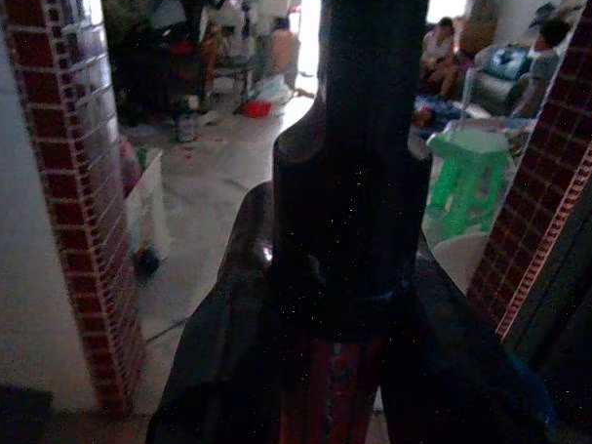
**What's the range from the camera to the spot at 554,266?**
Depth: 33.2 in.

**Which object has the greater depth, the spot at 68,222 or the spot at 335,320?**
I think the spot at 68,222.

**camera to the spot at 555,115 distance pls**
About 31.6 in.

